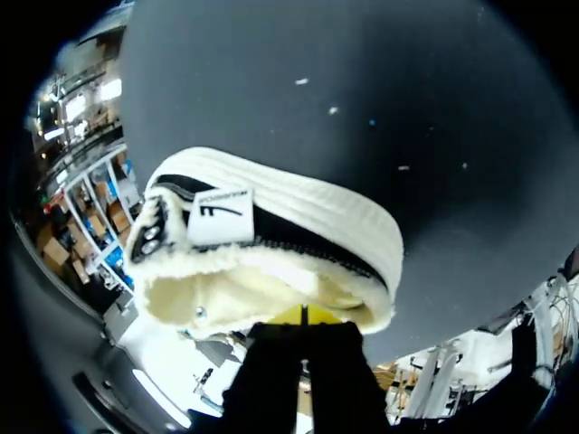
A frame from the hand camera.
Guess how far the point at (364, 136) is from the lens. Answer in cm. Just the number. 7.8
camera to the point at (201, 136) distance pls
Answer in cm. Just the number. 13.0
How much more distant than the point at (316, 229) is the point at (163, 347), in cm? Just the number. 234.1
